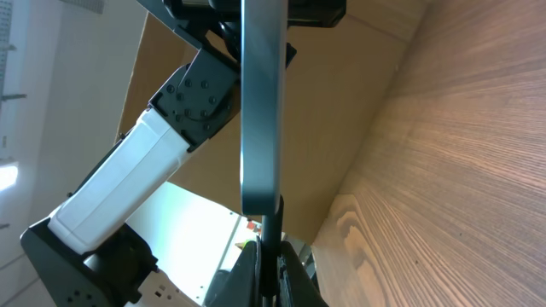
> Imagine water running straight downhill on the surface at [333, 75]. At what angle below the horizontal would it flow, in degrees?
87
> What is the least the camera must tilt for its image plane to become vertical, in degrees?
2
